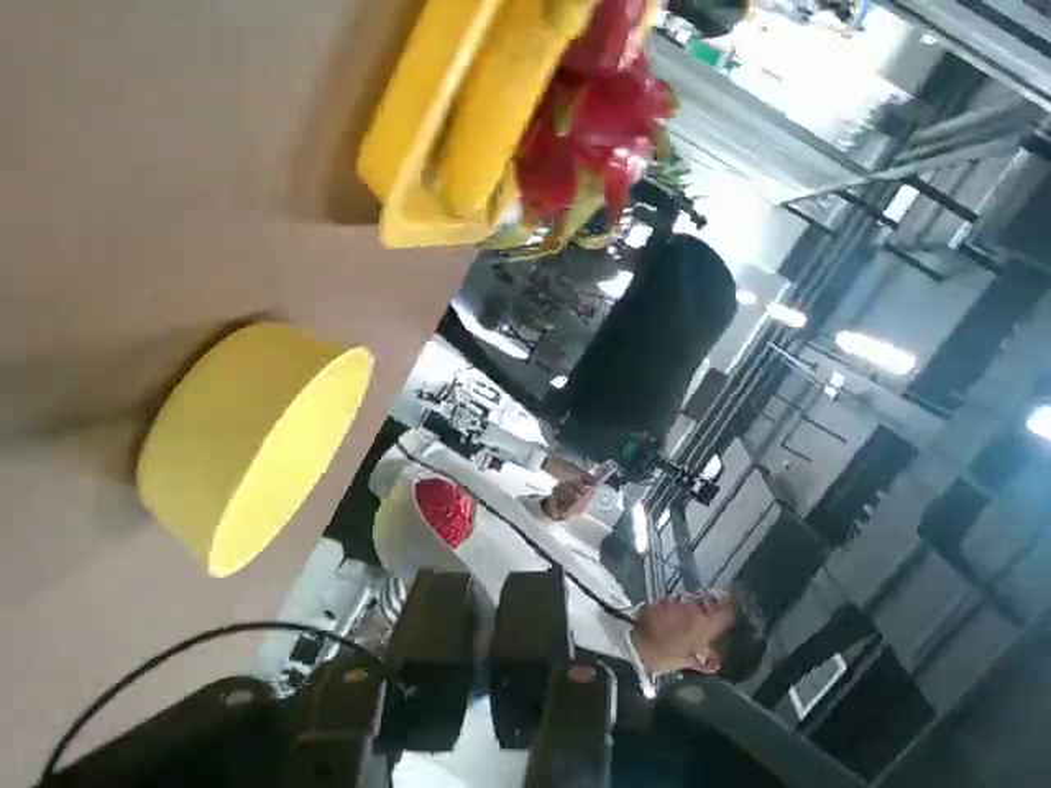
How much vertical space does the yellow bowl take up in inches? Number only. 1.9
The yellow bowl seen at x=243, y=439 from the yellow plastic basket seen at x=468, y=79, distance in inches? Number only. 8.3
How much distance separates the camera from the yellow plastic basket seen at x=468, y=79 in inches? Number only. 12.7
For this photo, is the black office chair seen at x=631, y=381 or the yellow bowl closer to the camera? yellow bowl
